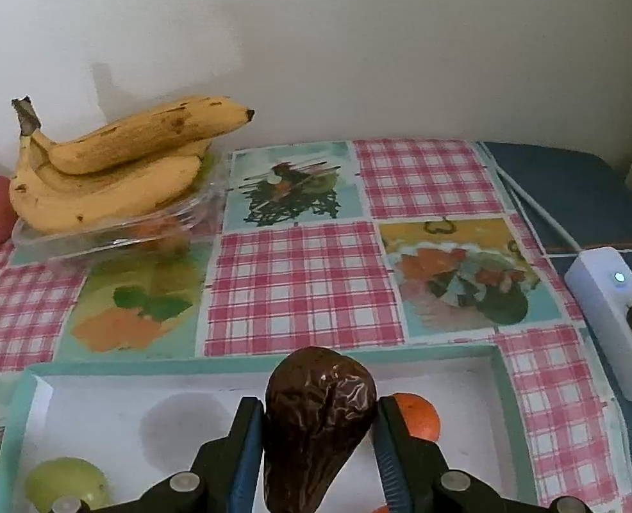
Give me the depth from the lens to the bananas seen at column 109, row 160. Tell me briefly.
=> Roughly 10.8 inches from the viewpoint.
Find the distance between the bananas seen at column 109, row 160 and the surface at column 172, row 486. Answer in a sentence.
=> The distance is about 10.9 inches.
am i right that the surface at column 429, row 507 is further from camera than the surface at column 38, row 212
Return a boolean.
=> False
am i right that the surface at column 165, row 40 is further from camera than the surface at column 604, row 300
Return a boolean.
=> True
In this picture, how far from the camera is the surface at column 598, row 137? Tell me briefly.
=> Around 15.1 inches.
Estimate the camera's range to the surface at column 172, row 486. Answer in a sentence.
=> I'd estimate 2.7 inches.
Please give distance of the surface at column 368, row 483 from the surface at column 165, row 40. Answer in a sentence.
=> I get 15.3 inches.
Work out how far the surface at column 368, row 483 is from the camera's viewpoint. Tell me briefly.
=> Approximately 6.8 inches.
